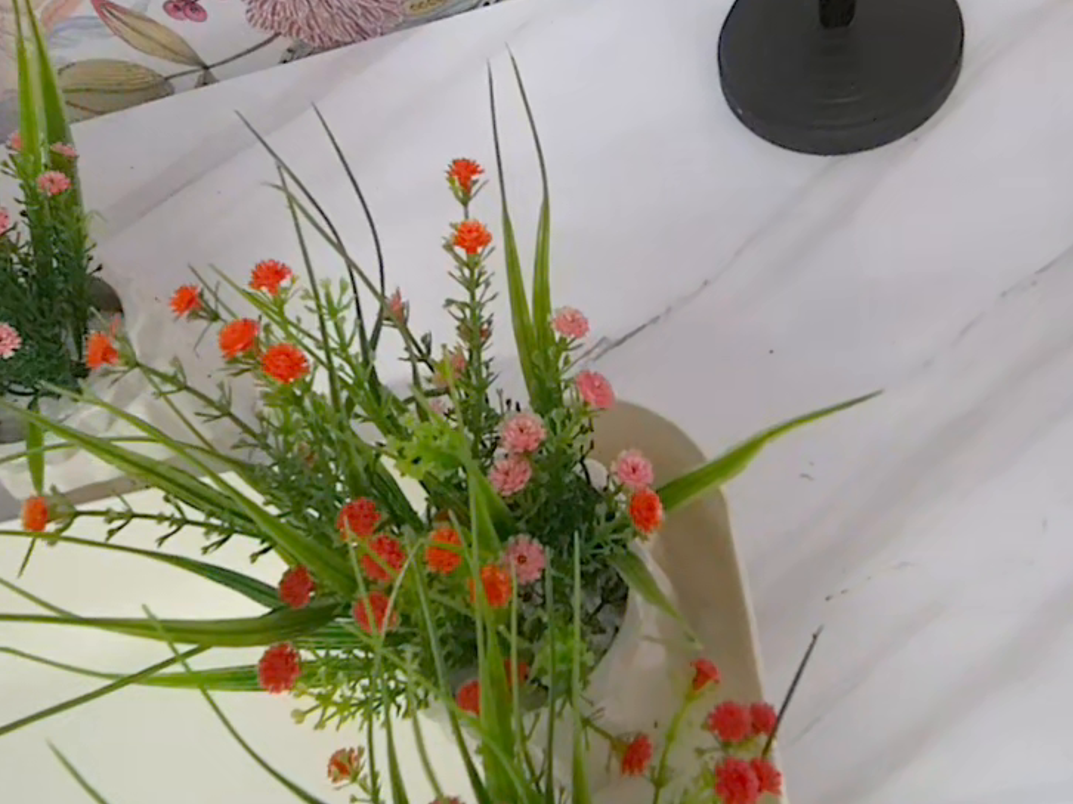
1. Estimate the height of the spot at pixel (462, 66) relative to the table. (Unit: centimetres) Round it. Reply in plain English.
Relative to the table, the height of the spot at pixel (462, 66) is 0 cm.
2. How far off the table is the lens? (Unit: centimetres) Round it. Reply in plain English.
The camera is 35 cm above the table.
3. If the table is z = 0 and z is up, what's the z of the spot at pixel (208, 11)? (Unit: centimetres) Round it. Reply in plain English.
Measured up from the table, the spot at pixel (208, 11) is at 3 cm.
